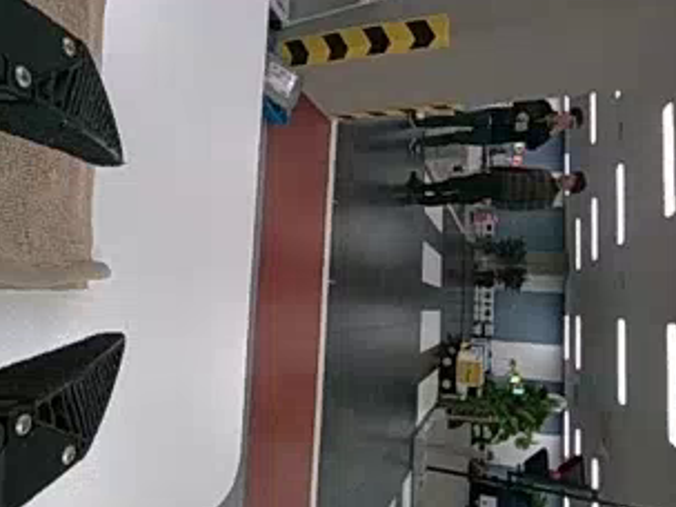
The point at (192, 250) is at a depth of 370 mm.
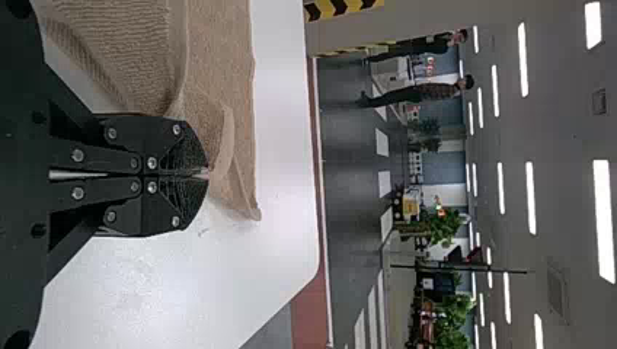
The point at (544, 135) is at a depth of 4726 mm.
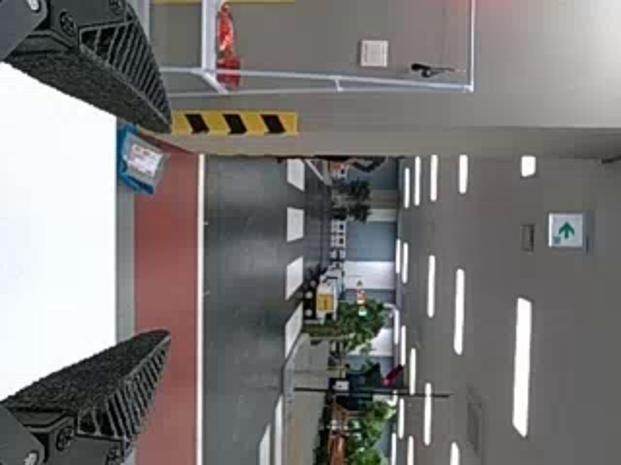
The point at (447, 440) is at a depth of 6628 mm.
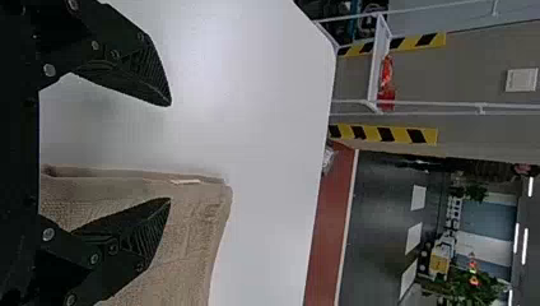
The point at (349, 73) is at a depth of 2051 mm.
